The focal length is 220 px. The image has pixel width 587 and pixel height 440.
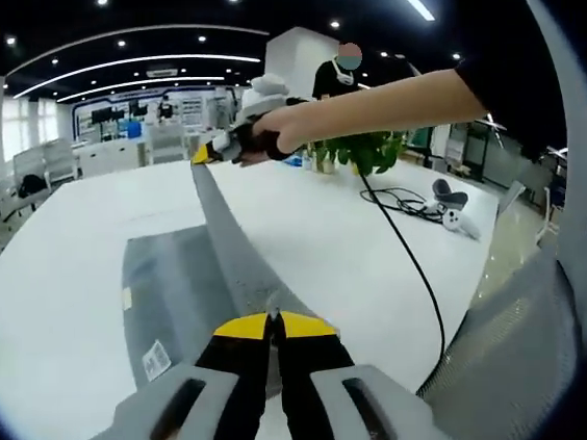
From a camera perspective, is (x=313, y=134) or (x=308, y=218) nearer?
(x=313, y=134)

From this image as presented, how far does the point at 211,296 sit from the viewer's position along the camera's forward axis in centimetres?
27.4

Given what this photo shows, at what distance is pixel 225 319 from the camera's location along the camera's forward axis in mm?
243

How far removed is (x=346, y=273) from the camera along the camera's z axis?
35.3 cm

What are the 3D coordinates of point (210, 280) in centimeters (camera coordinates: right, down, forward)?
(-12.2, 9.0, 30.3)

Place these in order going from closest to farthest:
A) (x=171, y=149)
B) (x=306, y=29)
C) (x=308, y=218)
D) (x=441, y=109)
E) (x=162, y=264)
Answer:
(x=441, y=109) → (x=162, y=264) → (x=308, y=218) → (x=171, y=149) → (x=306, y=29)

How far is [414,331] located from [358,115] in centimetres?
28.8

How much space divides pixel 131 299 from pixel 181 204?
0.346 meters

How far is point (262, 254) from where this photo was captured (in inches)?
14.90

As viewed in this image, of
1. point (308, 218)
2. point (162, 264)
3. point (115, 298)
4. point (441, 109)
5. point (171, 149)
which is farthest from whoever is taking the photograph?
point (171, 149)

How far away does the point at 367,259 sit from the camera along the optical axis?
1.282 ft

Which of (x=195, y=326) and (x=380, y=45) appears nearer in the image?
(x=195, y=326)

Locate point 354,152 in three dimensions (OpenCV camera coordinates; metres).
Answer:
(0.212, -0.231, 0.717)

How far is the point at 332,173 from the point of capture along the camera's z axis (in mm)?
942

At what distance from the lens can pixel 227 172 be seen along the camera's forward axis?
846 mm

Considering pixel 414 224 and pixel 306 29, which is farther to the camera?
pixel 306 29

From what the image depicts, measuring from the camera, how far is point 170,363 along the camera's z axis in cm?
17.1

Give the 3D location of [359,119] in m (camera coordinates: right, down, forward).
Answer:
(0.079, -0.118, 0.232)

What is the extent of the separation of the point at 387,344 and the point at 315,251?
0.219 m

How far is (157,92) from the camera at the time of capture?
173.73 inches

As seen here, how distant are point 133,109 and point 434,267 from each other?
671.1 centimetres

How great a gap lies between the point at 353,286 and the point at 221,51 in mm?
5689

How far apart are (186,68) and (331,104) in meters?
6.452
